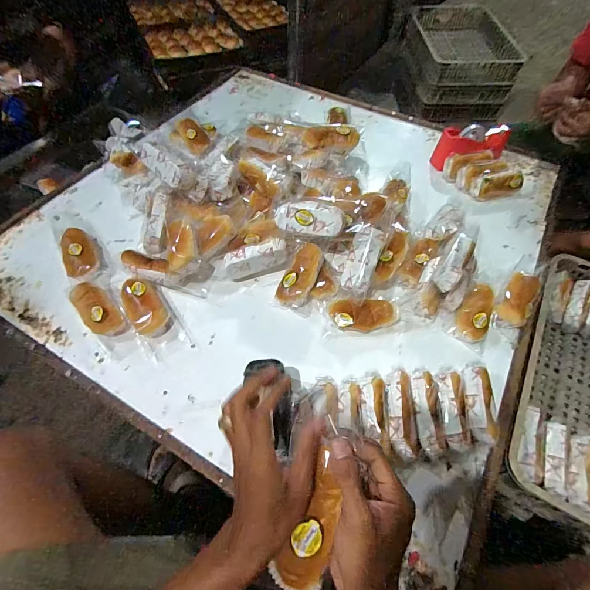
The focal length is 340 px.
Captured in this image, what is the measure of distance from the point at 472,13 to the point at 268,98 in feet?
3.57

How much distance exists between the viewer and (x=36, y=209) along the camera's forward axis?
2.941 ft

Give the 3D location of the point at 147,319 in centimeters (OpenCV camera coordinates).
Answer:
(-30.0, 5.1, 68.2)

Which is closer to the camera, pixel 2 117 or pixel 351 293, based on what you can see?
pixel 351 293

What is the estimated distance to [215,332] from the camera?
0.70 meters

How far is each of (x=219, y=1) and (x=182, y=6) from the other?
370mm

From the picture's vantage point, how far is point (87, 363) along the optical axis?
25.83 inches

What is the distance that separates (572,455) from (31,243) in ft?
4.05

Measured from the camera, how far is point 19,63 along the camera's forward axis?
46.00 inches

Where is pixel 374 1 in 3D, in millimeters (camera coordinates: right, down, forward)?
(361, -1332, 1521)

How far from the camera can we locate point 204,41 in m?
1.51

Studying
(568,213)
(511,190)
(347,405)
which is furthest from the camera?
(568,213)

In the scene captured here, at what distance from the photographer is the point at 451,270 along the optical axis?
657mm

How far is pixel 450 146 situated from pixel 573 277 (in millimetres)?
469

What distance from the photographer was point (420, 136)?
1087mm

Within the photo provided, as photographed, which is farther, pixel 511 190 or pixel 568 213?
pixel 568 213

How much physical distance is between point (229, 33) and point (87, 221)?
123.2 centimetres

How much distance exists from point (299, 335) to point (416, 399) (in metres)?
0.25

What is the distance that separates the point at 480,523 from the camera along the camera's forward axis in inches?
20.83

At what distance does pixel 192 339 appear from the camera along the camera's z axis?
27.35 inches

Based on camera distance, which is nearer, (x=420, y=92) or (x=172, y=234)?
(x=172, y=234)

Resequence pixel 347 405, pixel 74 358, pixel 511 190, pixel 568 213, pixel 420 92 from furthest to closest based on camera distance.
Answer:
pixel 420 92, pixel 568 213, pixel 511 190, pixel 74 358, pixel 347 405

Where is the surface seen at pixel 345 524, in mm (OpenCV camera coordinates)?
(43, 198, 289)
